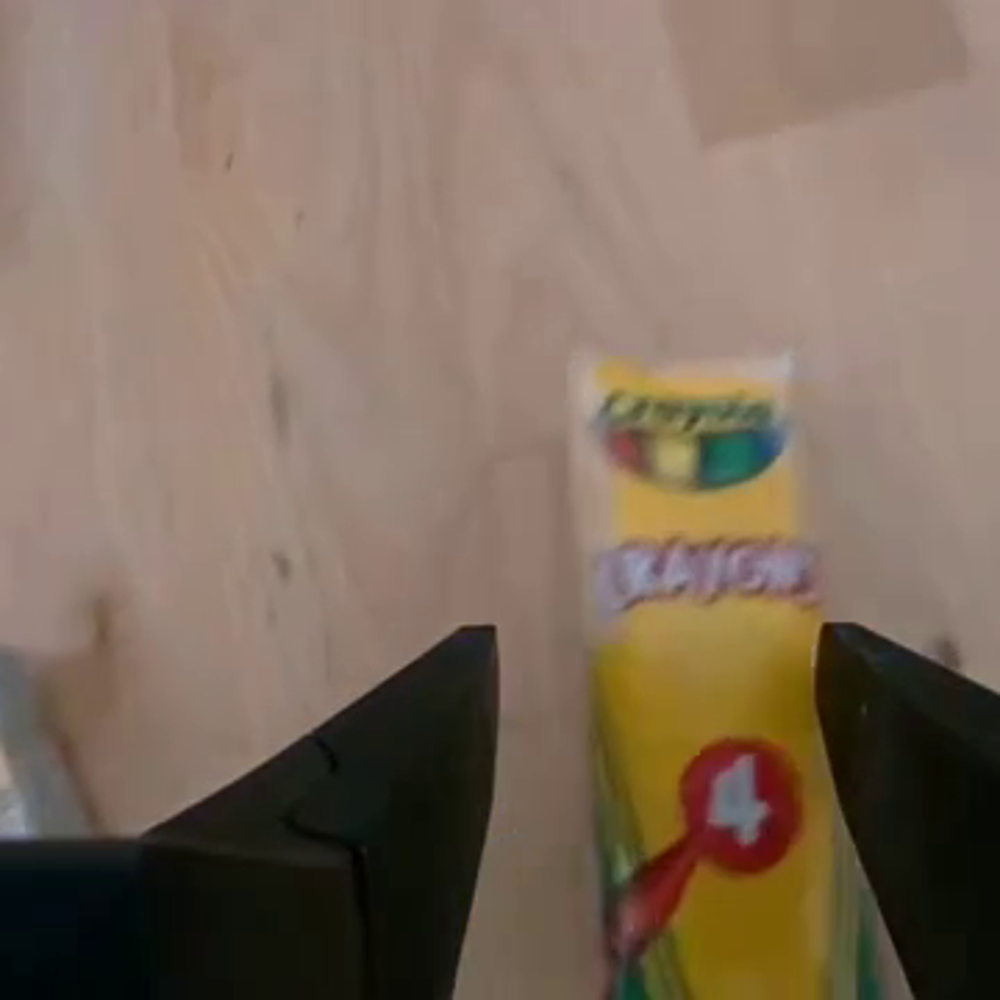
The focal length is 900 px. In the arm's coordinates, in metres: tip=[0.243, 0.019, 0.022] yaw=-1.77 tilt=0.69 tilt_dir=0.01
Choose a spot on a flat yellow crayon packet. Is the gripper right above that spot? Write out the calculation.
Flat yellow crayon packet: pixel (712, 640)
Spot straight below the gripper: (663, 660)
Gap right in the picture ≈ 0.006 m
Gap up in the picture ≈ 0.002 m
Picture right, in the arm's axes = (cos(yaw), sin(yaw)) = (cos(-1.77), sin(-1.77)) = (-0.198, -0.980)
Picture up, in the arm's axes = (-sin(yaw), cos(yaw)) = (0.980, -0.198)
Move = gap right × picture right + gap up × picture up = 0.006 × (-0.198, -0.980) + 0.002 × (0.980, -0.198) = (0.001, -0.006) m
Goal = tip + move = (0.243, 0.019) + (0.001, -0.006) = (0.244, 0.013) m
Distance to move = √(0.001² + (-0.006)²) = 0.006 m
Lined up (within 0.02 m)? 0.006 < 0.02, so yes
